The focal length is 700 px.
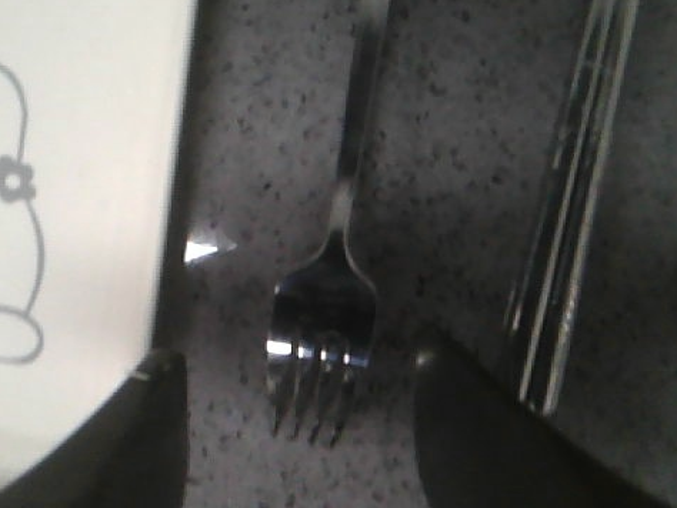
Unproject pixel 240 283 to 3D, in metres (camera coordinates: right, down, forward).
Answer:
(-0.024, 0.007, 0.173)

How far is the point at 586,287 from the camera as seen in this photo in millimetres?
175

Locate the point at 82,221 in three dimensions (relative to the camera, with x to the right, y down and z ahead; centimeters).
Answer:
(-6.3, -0.8, 16.8)

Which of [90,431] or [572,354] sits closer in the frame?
[90,431]

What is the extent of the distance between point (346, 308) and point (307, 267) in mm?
13

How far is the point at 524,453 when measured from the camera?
3.27 inches

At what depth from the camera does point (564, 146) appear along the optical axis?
16.8 cm

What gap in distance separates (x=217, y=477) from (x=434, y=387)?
0.313 feet

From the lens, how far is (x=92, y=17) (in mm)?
162

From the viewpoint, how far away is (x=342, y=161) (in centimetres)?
16.9

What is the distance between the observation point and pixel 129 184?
16.7 centimetres

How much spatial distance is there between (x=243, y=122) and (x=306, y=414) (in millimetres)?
74

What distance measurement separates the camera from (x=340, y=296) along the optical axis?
0.555ft

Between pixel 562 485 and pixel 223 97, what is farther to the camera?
pixel 223 97

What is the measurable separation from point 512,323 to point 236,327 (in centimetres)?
6.7

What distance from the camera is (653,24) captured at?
0.546 feet

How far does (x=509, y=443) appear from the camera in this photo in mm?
85

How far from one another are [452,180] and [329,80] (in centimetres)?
3.8

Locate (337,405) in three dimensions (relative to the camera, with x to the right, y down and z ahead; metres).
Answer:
(0.000, 0.037, 0.177)

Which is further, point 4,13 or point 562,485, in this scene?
point 4,13

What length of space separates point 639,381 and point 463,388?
98 millimetres
